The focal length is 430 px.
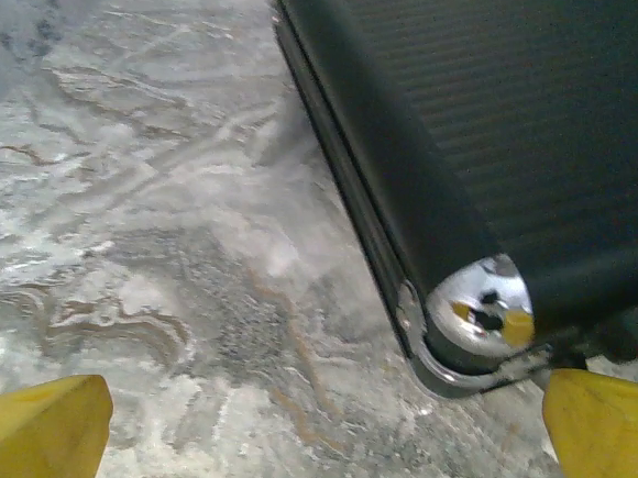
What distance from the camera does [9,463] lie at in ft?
0.211

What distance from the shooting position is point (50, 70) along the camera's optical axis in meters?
0.241

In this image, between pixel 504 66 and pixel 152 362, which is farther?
pixel 152 362

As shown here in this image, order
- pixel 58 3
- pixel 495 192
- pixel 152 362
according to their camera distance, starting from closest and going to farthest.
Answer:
pixel 495 192
pixel 152 362
pixel 58 3

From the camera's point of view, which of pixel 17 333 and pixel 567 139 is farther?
pixel 17 333

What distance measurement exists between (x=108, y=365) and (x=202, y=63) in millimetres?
172

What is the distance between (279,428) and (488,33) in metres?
0.131

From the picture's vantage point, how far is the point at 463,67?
0.379ft

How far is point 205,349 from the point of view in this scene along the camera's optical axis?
0.144m

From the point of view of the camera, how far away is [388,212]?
102 mm

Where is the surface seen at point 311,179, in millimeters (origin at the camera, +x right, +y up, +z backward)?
(-3, 26, -186)

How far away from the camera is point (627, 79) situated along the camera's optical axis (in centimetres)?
10.9

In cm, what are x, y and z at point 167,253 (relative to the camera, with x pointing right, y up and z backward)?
(-5.9, -0.6, -16.7)

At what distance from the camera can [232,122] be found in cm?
20.9

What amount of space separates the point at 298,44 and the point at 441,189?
0.319 feet

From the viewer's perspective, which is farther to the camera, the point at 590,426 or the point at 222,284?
the point at 222,284

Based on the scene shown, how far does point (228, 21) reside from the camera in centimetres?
26.5

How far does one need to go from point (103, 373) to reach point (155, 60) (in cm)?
17.9

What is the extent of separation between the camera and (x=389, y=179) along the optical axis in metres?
0.101

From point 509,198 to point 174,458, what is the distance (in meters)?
0.115

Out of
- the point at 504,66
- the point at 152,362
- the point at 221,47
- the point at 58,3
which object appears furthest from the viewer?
the point at 58,3

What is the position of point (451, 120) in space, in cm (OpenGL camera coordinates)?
(3.2, 2.9, -10.4)

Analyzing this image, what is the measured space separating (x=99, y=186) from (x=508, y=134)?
166mm
